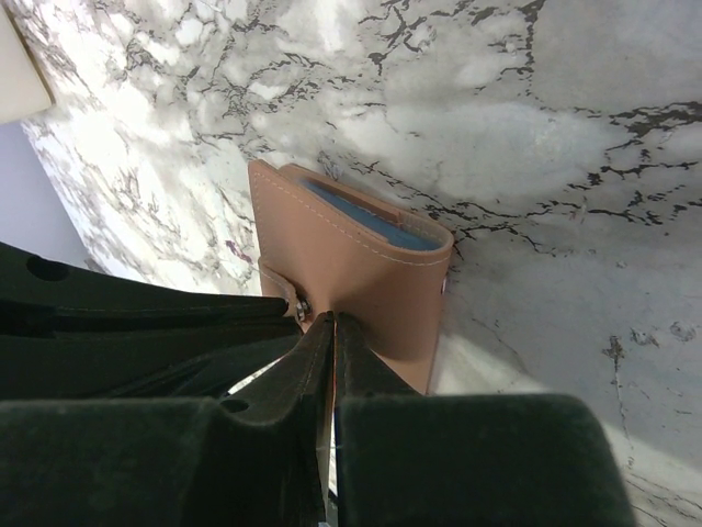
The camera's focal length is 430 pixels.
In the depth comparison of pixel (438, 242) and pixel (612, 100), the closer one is pixel (612, 100).
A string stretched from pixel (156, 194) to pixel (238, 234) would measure 10.5 centimeters.
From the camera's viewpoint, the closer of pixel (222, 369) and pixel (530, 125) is pixel (530, 125).
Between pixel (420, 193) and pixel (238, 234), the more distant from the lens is pixel (238, 234).
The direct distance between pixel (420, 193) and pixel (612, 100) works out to 5.4 centimeters.
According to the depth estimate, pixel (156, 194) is 29.2 centimeters from the camera.
